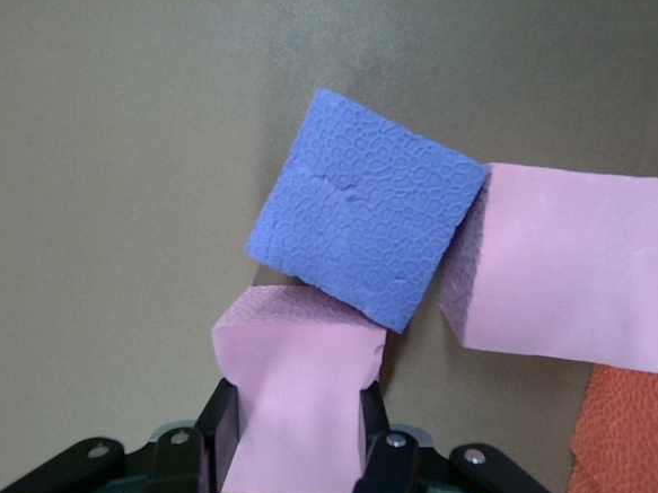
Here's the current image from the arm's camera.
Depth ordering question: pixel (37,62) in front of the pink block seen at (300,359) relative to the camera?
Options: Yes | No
No
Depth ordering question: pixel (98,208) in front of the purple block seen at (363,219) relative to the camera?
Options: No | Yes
No
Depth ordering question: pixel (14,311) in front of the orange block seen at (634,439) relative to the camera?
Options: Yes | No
No
